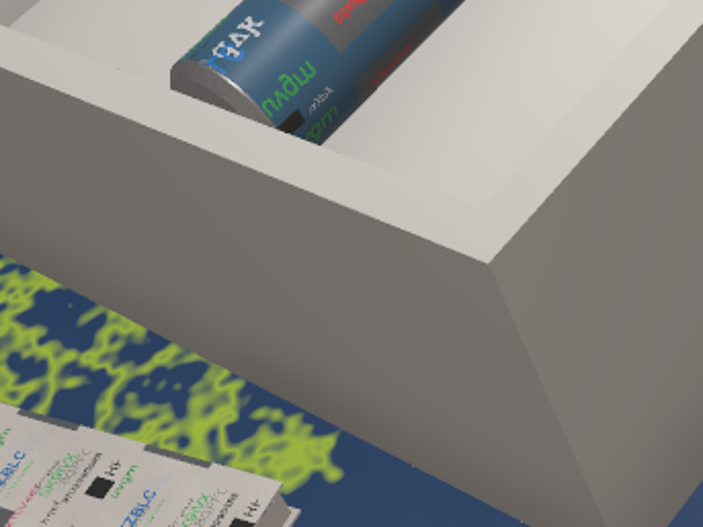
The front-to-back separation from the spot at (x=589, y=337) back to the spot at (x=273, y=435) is 124 millimeters.
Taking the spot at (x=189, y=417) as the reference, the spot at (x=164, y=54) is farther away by 136 millimeters.
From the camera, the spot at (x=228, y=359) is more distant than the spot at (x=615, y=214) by 149 millimeters.
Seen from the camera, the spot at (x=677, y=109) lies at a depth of 415 millimeters.
